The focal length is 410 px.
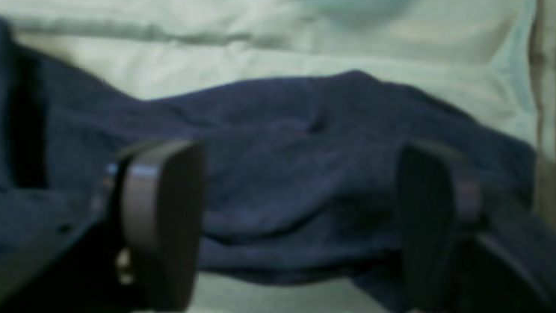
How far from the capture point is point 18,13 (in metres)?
0.27

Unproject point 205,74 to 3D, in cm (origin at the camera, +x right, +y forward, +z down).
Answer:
(-4.0, 23.6, -4.5)

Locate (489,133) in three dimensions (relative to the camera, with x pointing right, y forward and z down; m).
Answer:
(0.094, 0.180, -0.010)

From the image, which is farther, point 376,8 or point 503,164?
point 376,8

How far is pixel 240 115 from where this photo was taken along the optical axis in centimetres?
21.5

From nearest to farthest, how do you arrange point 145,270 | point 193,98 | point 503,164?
point 145,270, point 503,164, point 193,98

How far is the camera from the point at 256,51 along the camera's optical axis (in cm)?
23.4

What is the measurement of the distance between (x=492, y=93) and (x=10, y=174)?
247mm

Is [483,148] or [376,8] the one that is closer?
[483,148]

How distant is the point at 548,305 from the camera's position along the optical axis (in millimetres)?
57

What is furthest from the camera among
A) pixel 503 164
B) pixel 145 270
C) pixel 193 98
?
pixel 193 98

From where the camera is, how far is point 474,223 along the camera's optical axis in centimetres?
7.6

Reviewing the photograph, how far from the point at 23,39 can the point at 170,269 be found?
0.24 metres

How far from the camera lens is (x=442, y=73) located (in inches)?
8.32

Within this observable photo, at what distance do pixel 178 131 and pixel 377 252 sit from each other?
0.373ft

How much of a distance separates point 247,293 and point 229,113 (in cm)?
9.2

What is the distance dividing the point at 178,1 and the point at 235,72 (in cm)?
5.9

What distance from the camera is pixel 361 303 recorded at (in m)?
0.19

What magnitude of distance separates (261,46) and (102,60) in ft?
0.31

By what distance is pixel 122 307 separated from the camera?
3.32 inches

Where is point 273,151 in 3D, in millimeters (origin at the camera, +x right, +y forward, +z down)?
(-2, 196, -2)

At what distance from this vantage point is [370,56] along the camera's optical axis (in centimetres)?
22.1
